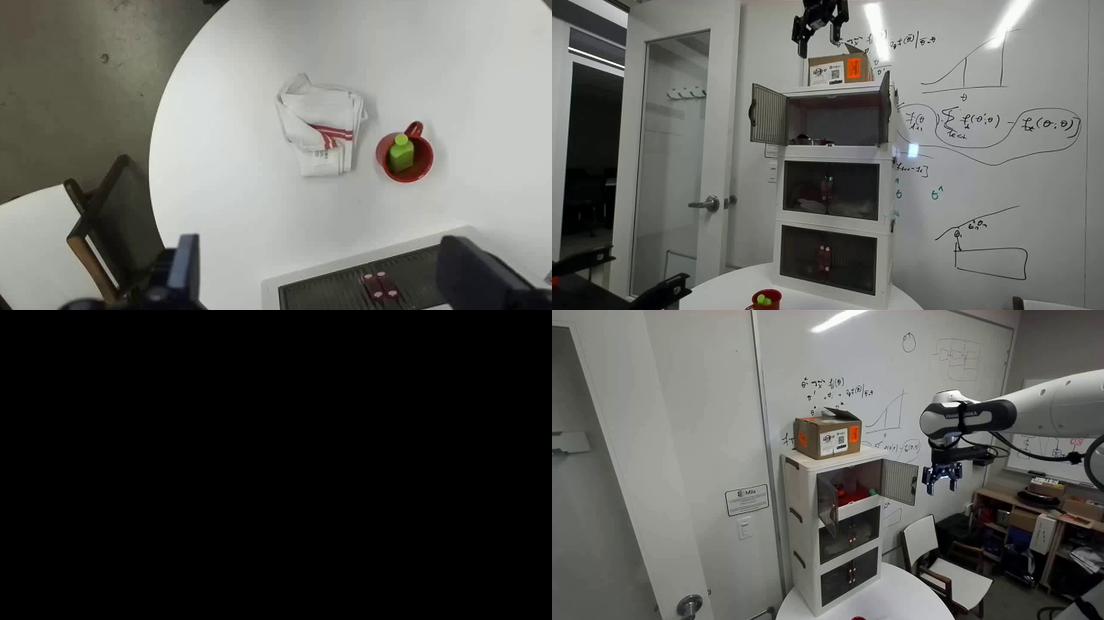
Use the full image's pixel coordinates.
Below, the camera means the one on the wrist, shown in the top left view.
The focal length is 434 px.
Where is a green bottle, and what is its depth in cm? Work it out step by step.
Location: (401, 157)
Edge pixels: (401, 134), (401, 171)
Size in the image = 171 - 134 = 37 px
Physical size ≈ 7.9 cm
Depth = focal length · physical size / size in the image = 434 · 7.9 / 37 = 92.7 cm
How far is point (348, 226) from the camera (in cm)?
99.3
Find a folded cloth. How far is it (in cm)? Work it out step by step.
Location: (323, 115)
Edge pixels: (300, 173), (328, 85)
Size in the image = √((328 - 300)² + (173 - 85)²) = 92 px
Physical size ≈ 18.8 cm
Depth = focal length · physical size / size in the image = 434 · 18.8 / 92 = 88.7 cm
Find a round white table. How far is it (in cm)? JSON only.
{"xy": [234, 140], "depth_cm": 95.1}
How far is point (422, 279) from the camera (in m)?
0.845
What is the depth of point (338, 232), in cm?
99.9
